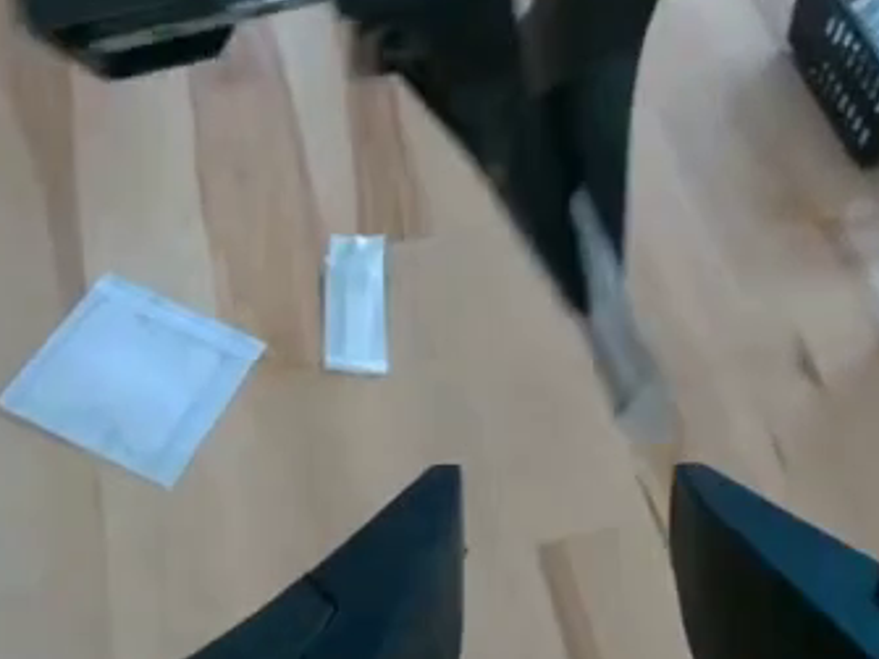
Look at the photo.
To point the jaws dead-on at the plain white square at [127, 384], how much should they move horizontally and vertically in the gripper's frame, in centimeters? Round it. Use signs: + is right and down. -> (-14, 5)
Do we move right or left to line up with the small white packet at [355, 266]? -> left
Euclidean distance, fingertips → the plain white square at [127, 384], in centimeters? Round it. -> 23
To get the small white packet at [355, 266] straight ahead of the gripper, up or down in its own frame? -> down
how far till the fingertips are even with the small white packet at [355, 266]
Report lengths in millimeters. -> 221
